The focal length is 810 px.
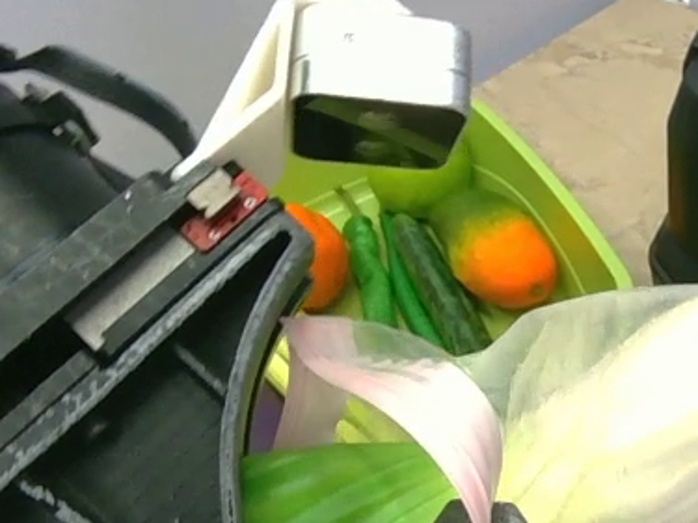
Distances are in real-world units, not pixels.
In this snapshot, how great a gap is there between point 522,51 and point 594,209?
0.885 ft

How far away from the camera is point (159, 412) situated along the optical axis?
0.500ft

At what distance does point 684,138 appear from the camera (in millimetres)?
322

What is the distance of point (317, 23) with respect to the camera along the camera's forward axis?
0.655ft

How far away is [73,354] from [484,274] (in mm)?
381

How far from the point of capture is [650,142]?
24.36 inches

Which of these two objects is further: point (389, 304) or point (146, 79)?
point (146, 79)

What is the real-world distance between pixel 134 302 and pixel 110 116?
0.53 m

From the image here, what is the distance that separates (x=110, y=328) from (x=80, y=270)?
0.55 inches

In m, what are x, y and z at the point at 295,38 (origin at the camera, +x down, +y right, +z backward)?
(-0.052, -0.011, -0.198)

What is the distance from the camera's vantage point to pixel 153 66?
65.6 cm

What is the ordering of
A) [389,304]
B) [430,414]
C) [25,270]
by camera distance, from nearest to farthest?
[430,414], [25,270], [389,304]

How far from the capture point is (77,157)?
0.665ft

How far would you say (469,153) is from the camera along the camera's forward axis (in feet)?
2.01

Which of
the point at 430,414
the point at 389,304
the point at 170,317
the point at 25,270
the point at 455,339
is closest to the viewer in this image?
the point at 430,414

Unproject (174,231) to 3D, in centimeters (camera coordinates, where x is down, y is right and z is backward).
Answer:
(-0.6, -3.4, -17.1)

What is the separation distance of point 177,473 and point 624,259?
1.464 ft

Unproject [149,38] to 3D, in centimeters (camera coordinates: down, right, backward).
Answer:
(-16.4, -14.3, -64.6)

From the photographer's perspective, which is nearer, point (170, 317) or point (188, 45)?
point (170, 317)

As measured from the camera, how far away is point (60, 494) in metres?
0.15

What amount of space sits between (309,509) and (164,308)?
46mm

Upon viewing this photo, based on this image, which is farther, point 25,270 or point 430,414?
point 25,270

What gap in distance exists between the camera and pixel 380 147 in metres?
0.22
